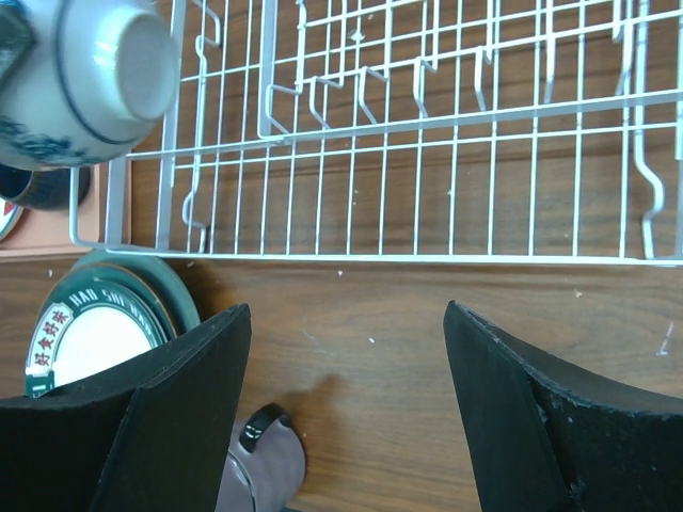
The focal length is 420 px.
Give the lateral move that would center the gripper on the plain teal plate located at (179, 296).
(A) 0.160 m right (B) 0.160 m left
(B)

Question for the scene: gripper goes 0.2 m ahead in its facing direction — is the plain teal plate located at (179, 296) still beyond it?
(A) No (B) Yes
(A)

